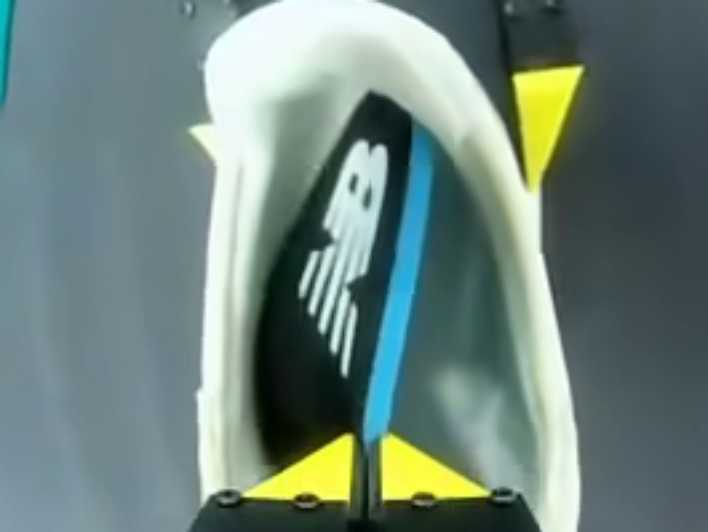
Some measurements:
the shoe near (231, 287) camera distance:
5 inches
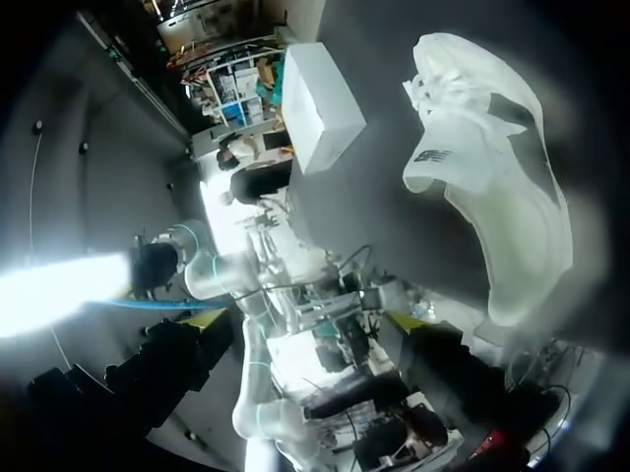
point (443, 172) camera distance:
4 inches
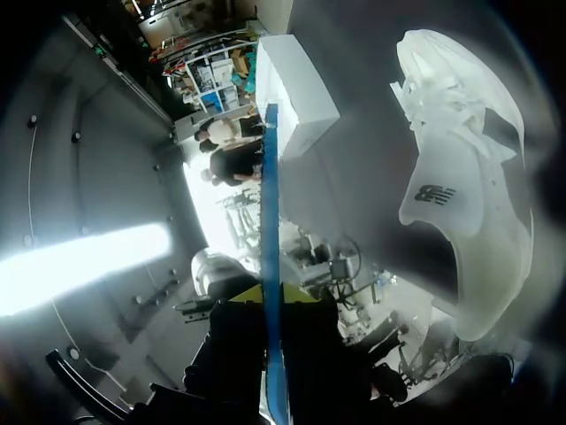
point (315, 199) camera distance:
30 inches
